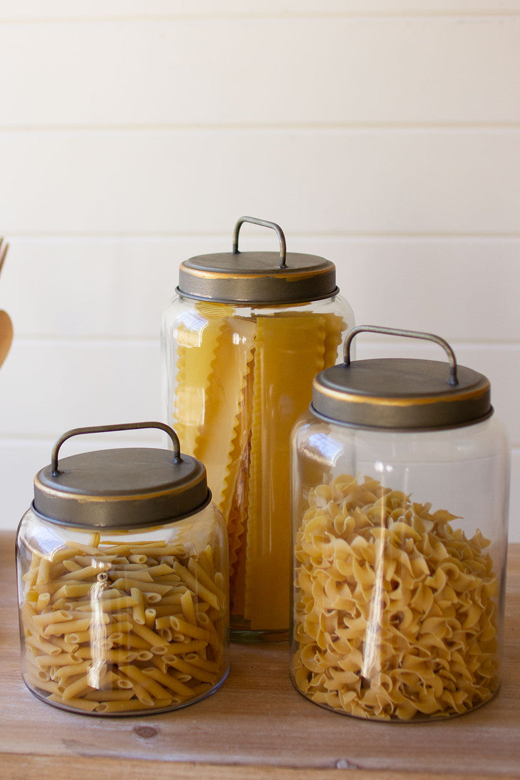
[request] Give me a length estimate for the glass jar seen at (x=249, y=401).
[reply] 341 mm
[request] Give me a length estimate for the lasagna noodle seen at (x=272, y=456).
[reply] 252 mm
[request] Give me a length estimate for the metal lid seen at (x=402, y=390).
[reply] 124 mm
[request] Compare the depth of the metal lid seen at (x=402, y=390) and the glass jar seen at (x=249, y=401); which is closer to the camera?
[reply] the metal lid
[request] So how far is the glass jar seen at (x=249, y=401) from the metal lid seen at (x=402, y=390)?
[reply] 178 mm
